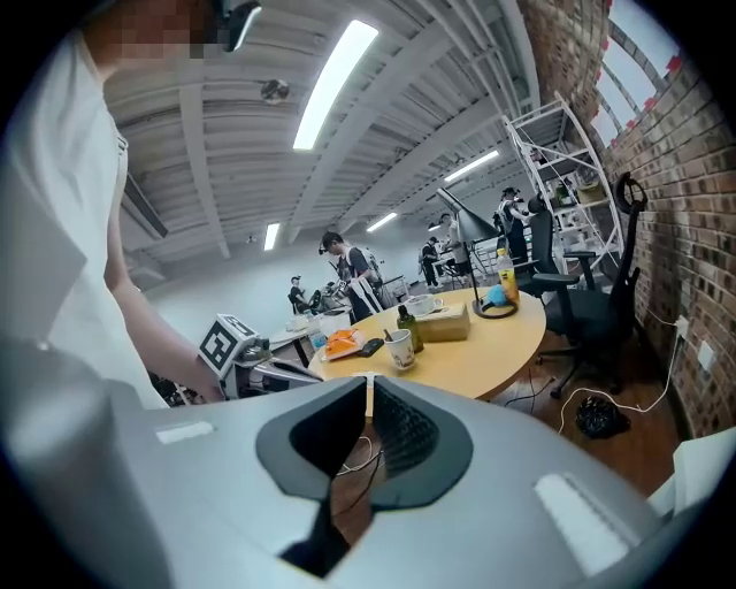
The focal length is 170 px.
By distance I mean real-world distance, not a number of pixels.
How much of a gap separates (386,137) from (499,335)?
3.255 m

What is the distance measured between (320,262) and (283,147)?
11.228 ft

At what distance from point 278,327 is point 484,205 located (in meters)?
6.669

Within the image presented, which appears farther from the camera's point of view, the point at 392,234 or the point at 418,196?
the point at 392,234

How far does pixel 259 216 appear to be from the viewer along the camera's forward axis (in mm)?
3264

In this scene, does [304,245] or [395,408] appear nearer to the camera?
[395,408]

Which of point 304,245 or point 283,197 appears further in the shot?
point 304,245

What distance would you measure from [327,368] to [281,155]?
2.868 meters

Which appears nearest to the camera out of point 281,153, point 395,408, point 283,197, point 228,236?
point 395,408

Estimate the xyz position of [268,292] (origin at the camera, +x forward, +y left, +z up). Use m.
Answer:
(4.225, 2.705, -0.010)

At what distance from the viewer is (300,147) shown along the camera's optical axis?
1.332 meters

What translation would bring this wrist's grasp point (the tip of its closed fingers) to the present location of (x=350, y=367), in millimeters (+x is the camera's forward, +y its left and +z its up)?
(474, 63, -213)

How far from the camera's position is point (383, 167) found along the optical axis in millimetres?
3154

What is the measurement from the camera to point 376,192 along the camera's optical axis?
379.5 centimetres

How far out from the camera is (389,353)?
1.910ft

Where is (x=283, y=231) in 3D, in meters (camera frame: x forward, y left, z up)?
(4.592, 2.525, 1.772)

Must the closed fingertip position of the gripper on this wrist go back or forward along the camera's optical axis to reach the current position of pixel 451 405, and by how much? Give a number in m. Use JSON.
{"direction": "back", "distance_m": 0.039}

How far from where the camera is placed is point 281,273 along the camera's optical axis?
447.8 cm

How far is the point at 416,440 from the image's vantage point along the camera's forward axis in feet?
0.208

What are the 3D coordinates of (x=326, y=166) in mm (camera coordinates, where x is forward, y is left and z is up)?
(2401, 714, 2053)

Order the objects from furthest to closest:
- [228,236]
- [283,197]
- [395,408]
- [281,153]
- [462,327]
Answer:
[228,236]
[283,197]
[281,153]
[462,327]
[395,408]

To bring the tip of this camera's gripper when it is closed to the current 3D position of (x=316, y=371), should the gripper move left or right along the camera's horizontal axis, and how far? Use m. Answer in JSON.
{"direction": "left", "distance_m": 0.202}

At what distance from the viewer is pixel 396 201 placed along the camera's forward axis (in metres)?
4.627

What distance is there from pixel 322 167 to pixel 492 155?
3.157m

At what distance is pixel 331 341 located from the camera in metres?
0.678

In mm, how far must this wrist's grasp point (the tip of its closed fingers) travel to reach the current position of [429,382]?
336

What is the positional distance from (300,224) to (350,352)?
4345mm
